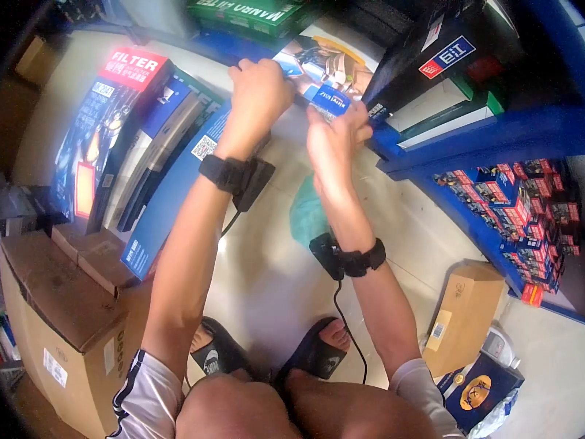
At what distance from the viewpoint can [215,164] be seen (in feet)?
0.779

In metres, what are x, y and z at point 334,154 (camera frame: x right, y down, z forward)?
(0.045, -0.071, 0.235)

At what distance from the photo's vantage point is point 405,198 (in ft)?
1.775

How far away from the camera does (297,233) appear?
1.610ft

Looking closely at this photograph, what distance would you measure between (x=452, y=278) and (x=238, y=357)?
0.629 m

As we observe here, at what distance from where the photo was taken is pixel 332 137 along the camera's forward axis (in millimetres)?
237

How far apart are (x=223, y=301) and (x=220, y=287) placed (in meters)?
0.036

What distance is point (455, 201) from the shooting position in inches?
18.20

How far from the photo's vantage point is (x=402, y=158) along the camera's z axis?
0.432 meters

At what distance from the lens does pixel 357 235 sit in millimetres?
251

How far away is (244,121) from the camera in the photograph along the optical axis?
219 mm

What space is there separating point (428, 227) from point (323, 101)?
0.453 meters

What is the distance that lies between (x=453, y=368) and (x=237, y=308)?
74.4cm

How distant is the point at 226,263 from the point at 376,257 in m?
0.368

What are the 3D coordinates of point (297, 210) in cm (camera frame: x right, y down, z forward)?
(1.1, -1.9, 47.3)

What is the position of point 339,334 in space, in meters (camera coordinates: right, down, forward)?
(0.114, 0.288, 0.505)

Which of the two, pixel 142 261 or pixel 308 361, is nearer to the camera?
pixel 142 261

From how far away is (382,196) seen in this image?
0.530 metres

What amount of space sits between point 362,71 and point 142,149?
1.306ft
